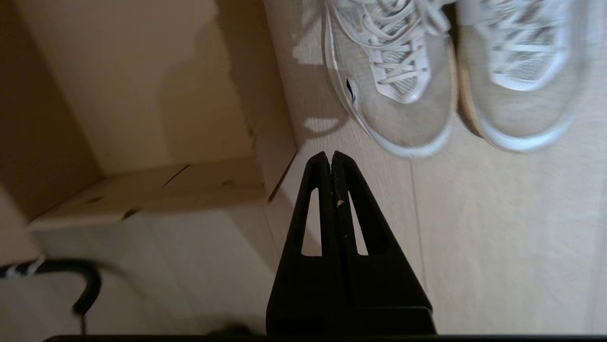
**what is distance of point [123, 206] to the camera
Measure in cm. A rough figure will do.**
Looks like 33 cm.

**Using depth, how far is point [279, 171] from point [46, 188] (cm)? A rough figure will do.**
Somewhere around 31 cm.

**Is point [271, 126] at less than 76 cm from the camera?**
yes

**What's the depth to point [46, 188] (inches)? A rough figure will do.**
I'd say 15 in.

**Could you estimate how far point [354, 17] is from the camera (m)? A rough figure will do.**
The camera is 0.26 m from point [354, 17].

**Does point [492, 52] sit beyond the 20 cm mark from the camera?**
yes

